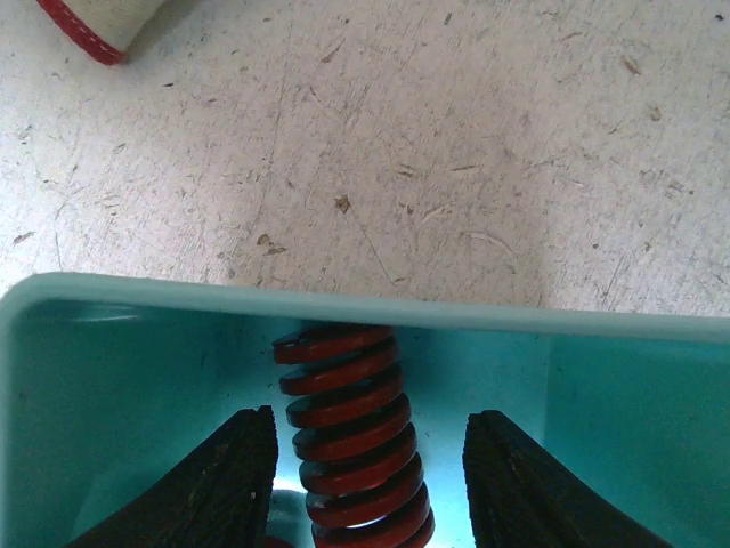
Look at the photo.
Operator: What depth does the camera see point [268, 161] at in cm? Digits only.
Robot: 12.5
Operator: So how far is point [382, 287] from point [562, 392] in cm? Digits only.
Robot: 5.7
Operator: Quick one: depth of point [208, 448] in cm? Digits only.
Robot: 7.2
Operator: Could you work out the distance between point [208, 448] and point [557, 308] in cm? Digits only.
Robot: 9.9
